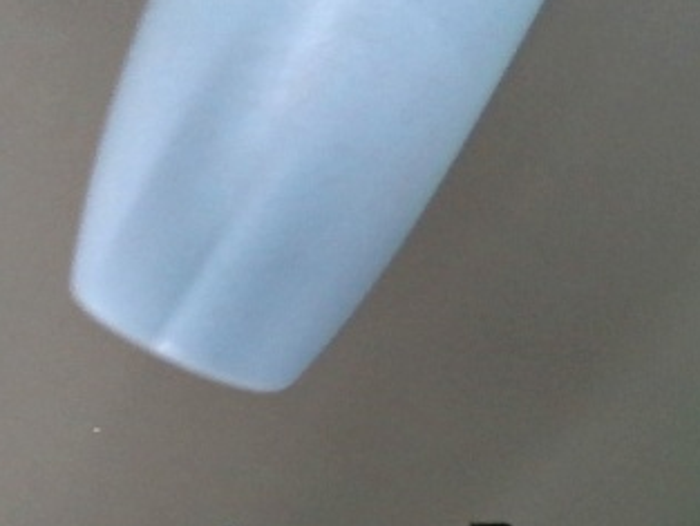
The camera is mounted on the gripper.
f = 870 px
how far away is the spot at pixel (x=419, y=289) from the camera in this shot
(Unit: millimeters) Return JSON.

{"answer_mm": 593}

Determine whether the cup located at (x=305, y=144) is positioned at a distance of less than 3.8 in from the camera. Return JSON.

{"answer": false}

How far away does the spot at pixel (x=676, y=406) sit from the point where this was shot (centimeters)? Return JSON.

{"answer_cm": 68}

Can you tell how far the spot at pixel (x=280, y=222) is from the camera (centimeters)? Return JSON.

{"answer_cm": 16}

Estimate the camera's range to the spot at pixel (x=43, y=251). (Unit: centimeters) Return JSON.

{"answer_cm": 54}

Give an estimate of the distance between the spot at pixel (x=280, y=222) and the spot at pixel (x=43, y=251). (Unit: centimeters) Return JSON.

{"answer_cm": 42}

